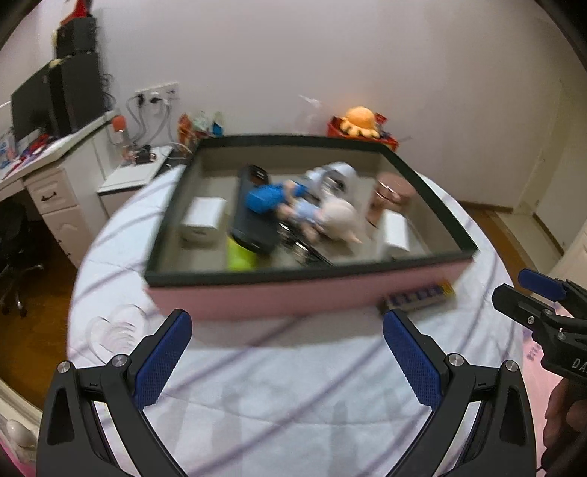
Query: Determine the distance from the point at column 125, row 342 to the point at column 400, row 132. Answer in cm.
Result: Roughly 152.3 cm.
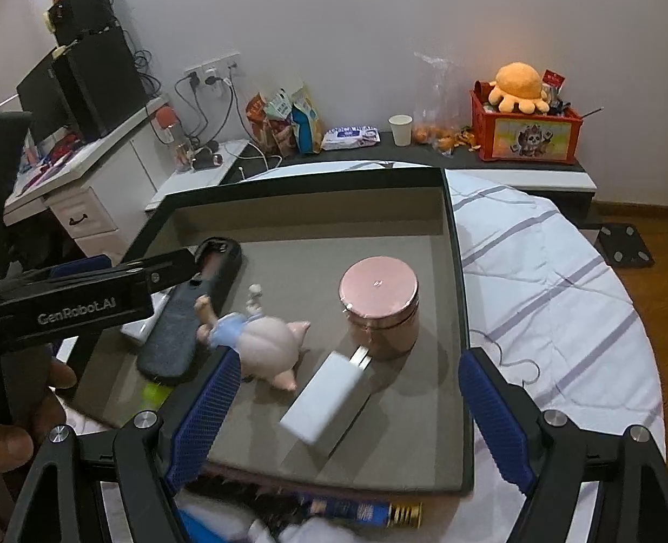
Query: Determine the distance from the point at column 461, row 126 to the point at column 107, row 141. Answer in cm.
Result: Roughly 119.2 cm.
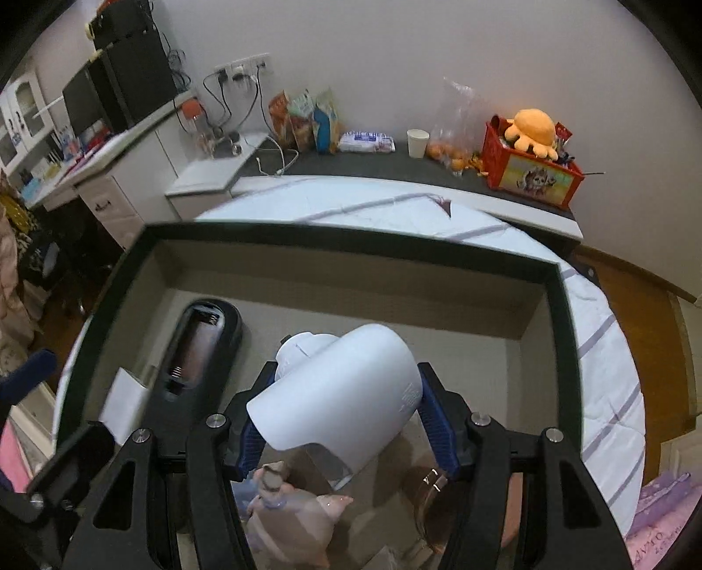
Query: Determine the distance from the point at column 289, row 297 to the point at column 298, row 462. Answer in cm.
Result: Roughly 10.5 cm.
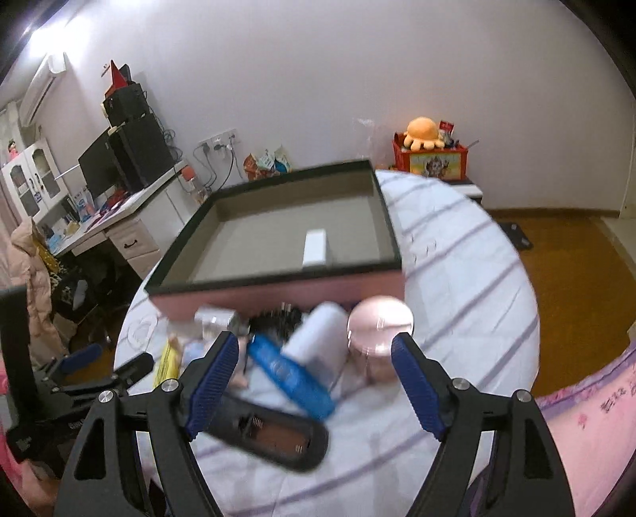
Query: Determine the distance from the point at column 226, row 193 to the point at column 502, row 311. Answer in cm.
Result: Roughly 43.7 cm.
